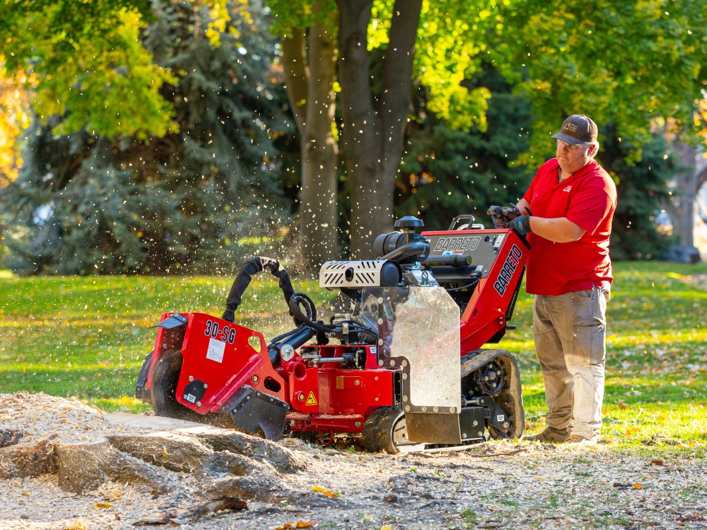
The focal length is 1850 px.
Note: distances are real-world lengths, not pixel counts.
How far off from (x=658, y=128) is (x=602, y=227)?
60.0 metres

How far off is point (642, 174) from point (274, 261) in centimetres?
5059

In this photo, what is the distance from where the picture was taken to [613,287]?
152 ft

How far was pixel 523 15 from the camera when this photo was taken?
107 ft

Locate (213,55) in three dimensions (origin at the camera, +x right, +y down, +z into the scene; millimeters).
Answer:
(-3618, -5427, 47962)

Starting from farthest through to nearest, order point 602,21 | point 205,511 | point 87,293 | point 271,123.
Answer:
point 271,123
point 87,293
point 602,21
point 205,511

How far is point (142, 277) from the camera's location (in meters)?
41.8

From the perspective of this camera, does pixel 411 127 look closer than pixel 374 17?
No

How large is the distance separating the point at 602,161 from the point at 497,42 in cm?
2532

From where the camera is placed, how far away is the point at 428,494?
9.64 m

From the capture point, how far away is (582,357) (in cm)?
1333

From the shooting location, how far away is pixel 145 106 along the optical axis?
42.0 meters

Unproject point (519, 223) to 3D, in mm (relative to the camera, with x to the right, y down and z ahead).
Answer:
(1195, -297, 13297)

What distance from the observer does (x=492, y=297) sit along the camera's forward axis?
1352cm

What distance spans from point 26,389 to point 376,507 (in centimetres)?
991

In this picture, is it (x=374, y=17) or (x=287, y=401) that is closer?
(x=287, y=401)

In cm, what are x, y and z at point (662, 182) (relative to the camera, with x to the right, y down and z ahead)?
(1056, -282, 6315)

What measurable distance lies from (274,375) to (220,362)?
518mm

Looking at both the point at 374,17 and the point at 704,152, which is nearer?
the point at 704,152

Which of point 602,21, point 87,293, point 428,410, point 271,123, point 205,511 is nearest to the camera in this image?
point 205,511

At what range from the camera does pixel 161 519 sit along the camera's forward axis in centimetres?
878

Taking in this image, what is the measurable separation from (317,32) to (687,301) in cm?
1308

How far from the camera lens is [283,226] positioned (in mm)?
44200
